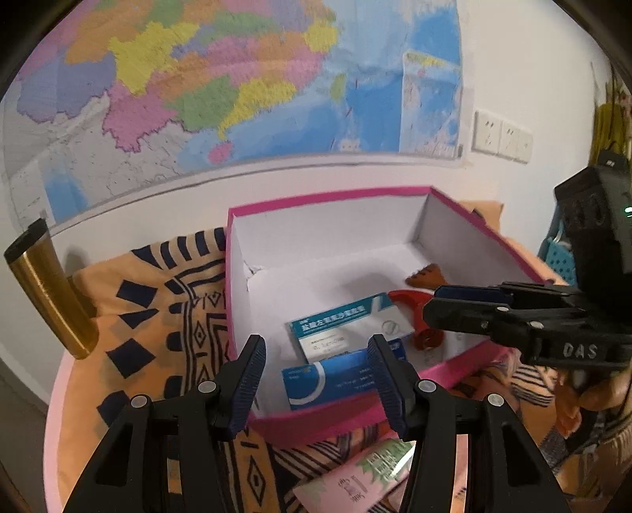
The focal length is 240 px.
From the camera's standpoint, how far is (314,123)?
0.290 meters

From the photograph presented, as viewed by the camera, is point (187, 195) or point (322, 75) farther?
point (187, 195)

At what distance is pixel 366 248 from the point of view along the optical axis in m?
0.367

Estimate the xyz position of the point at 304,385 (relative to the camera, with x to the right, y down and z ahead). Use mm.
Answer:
(-10, 84, 178)

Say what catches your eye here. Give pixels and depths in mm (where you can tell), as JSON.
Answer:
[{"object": "orange patterned cloth", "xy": [158, 316], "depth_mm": 289}, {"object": "gold tumbler", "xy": [51, 292]}]

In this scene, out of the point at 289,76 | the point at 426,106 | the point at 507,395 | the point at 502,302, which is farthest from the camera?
the point at 426,106

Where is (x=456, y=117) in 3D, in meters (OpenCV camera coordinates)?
(0.251, -0.289, 0.313)

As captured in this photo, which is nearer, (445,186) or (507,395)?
(507,395)

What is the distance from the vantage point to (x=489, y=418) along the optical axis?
0.053 m

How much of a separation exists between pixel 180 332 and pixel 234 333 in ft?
0.569

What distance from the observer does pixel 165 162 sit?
10.50 inches

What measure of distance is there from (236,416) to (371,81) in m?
0.398

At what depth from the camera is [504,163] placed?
38.8 cm

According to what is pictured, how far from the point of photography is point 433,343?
0.231 metres

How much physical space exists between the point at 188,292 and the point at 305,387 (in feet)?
0.818

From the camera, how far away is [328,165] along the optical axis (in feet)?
1.102

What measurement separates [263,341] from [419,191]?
315 mm

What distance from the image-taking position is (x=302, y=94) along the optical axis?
0.260 m
